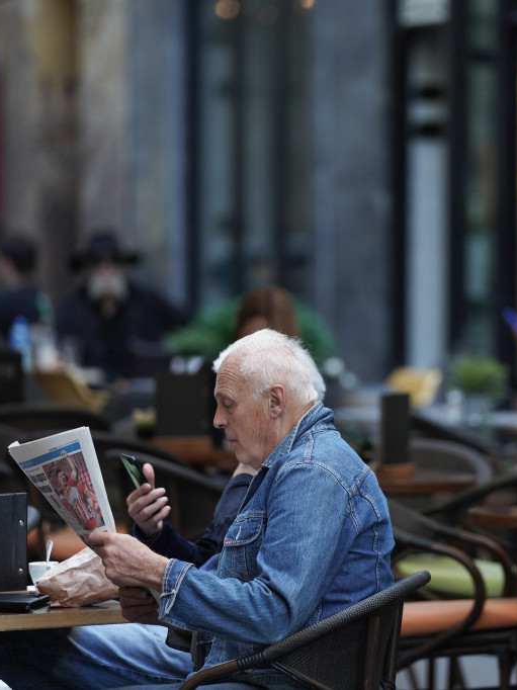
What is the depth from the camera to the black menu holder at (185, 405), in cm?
1289.8
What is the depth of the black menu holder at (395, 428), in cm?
1168.7
